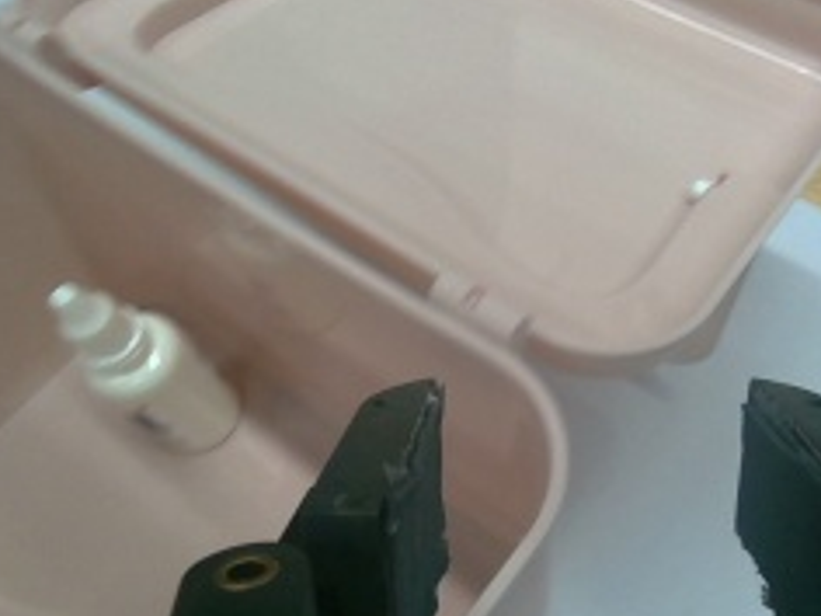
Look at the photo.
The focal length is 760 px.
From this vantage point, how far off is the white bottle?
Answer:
0.230 meters.
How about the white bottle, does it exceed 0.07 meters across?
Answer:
Nope.
